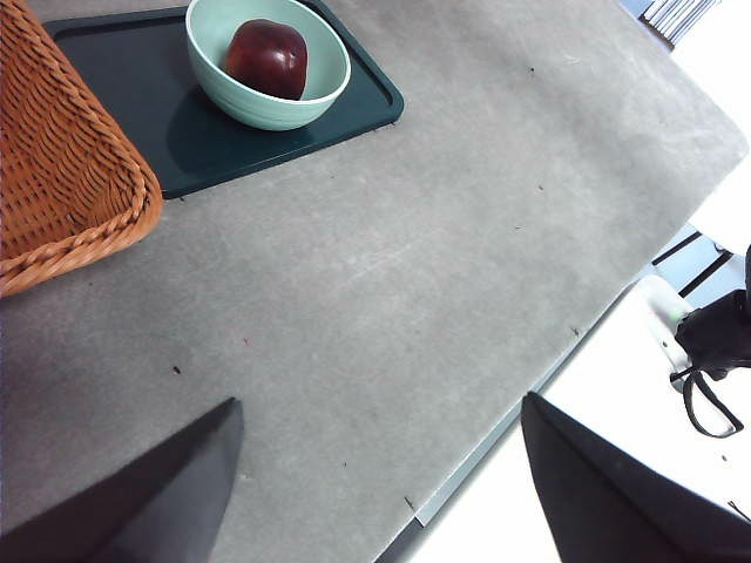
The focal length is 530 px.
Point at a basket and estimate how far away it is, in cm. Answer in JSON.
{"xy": [65, 176], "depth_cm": 31.2}
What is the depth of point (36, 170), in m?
0.32
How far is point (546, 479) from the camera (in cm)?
10.6
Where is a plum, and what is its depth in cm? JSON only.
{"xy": [268, 56], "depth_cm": 38.4}
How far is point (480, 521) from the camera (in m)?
0.34
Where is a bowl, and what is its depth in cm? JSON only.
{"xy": [212, 35], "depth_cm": 40.9}
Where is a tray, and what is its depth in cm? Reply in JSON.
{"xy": [177, 130], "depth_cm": 38.7}
